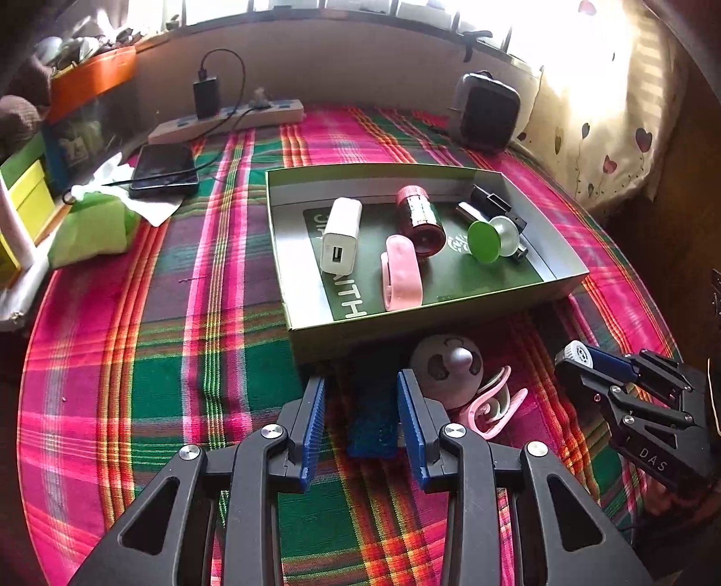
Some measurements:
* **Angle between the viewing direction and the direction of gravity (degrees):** 39
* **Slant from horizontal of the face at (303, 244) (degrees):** 1
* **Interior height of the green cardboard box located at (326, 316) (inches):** 1.4
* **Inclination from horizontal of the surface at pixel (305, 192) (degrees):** 80
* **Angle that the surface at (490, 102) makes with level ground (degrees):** 83
